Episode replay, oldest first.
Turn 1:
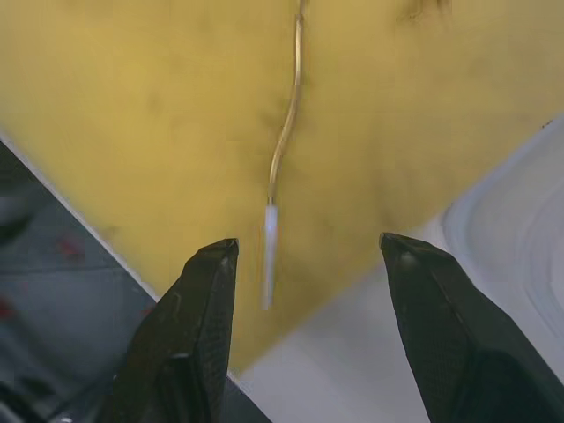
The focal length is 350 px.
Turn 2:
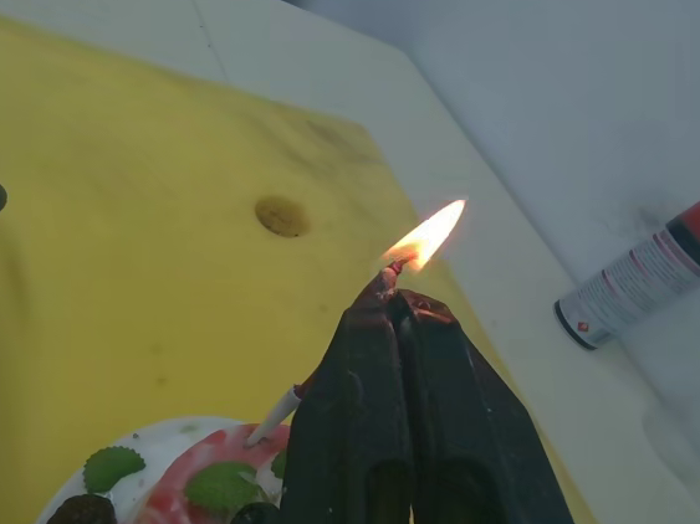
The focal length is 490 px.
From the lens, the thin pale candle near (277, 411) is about 0.146 meters away.
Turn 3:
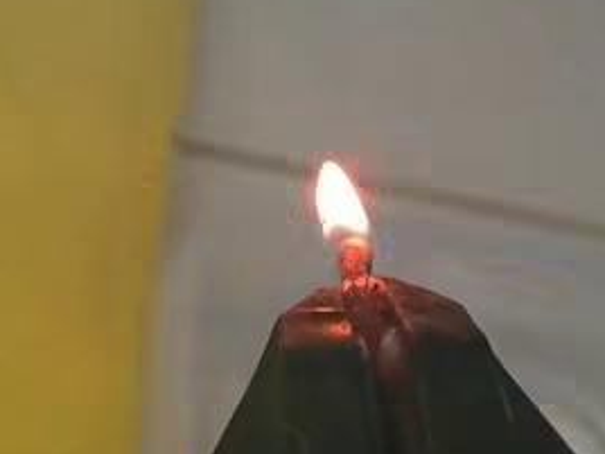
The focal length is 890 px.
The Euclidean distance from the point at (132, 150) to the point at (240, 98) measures 0.057 meters.
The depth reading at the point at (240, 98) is 0.285 meters.
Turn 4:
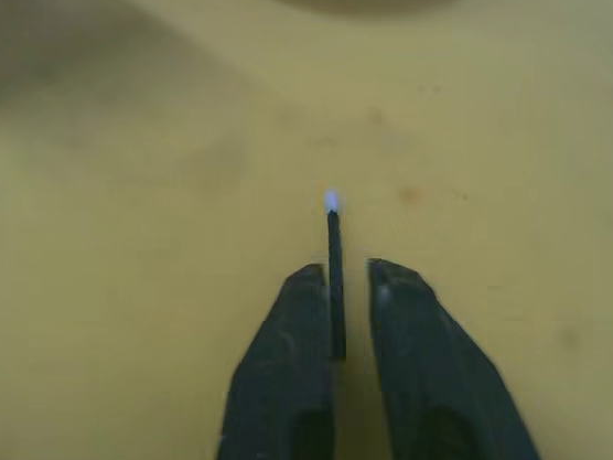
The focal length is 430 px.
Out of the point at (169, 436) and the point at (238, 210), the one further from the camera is the point at (238, 210).
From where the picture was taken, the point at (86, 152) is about 0.117 meters away.
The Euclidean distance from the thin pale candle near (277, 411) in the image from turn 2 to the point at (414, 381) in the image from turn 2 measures 0.087 meters.
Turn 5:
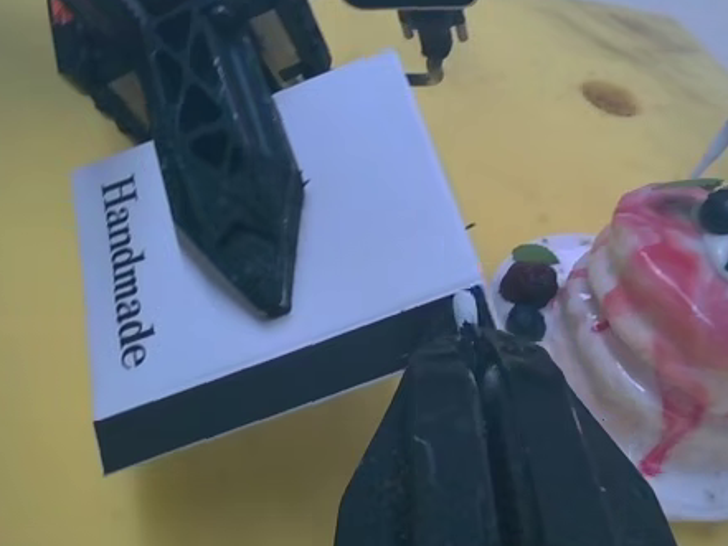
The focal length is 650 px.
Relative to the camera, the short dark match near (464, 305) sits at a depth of 0.119 meters.
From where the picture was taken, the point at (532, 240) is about 0.273 meters away.
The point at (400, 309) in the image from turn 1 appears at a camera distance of 0.088 meters.
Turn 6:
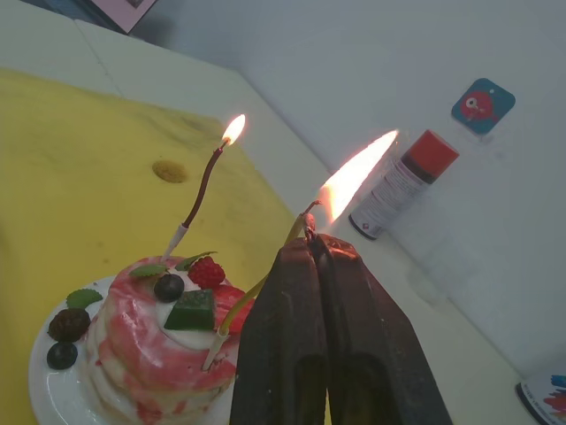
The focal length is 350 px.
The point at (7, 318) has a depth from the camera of 0.195 meters.
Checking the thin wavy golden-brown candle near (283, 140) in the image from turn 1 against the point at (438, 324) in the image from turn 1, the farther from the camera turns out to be the thin wavy golden-brown candle near (283, 140) in the image from turn 1.
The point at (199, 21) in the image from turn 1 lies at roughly 0.124 meters from the camera.
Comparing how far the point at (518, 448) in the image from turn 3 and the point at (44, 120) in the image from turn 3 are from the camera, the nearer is the point at (518, 448) in the image from turn 3.
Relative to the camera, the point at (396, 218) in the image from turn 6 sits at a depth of 0.556 meters.
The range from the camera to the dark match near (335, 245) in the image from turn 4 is 0.103 meters.
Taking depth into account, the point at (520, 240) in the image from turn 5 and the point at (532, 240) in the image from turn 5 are 0.006 meters apart.
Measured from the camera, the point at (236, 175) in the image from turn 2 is 0.334 meters away.
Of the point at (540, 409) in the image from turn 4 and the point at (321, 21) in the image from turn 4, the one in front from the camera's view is the point at (540, 409) in the image from turn 4.
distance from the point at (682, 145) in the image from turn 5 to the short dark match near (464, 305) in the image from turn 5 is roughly 0.316 meters
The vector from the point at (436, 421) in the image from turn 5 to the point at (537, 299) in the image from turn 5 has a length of 0.164 meters.
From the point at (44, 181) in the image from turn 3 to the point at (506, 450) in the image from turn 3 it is 0.177 meters.
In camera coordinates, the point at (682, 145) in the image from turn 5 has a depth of 0.370 meters.
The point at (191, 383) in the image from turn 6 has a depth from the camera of 0.166 meters.
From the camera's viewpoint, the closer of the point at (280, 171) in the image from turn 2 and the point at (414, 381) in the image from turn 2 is the point at (414, 381) in the image from turn 2.
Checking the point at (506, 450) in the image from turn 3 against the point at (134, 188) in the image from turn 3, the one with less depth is the point at (506, 450) in the image from turn 3.
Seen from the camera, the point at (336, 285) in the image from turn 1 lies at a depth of 0.146 meters.
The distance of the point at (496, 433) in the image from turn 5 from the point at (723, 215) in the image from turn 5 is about 0.146 meters.
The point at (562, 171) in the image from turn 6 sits 0.491 meters from the camera.
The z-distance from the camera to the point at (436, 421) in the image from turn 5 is 0.071 meters.
